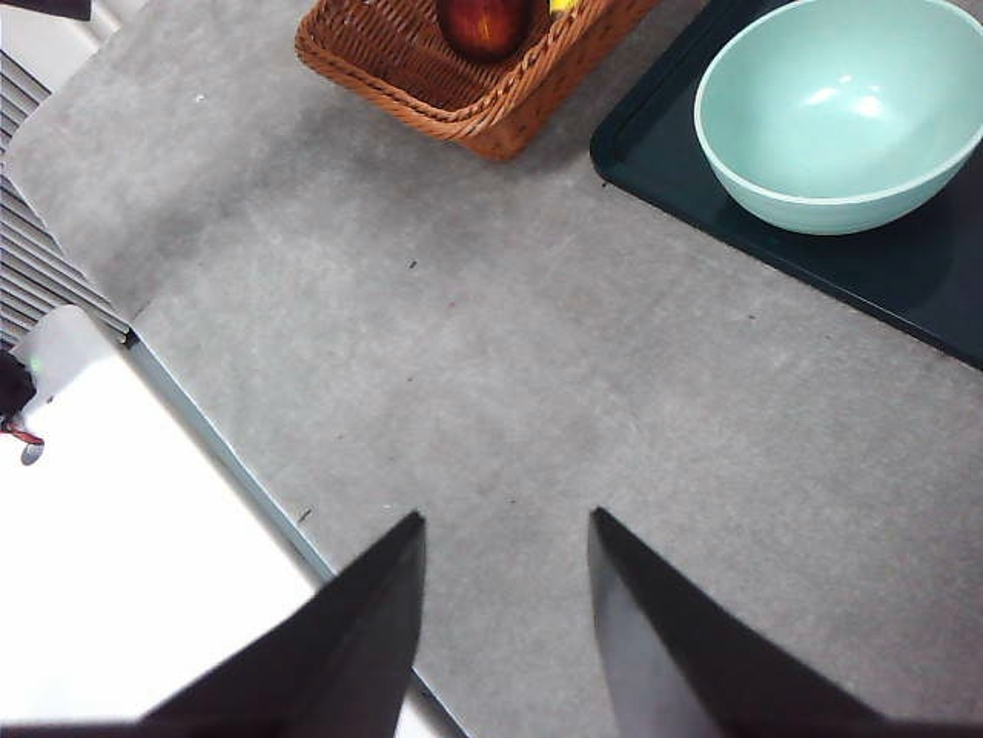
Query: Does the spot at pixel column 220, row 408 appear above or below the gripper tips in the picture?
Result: above
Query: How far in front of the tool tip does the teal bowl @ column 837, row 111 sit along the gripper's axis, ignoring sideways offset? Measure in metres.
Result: 0.275 m
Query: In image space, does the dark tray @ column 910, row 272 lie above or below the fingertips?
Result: above
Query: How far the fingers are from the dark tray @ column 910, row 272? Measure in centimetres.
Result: 27.1 cm
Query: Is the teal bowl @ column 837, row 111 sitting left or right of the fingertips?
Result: right
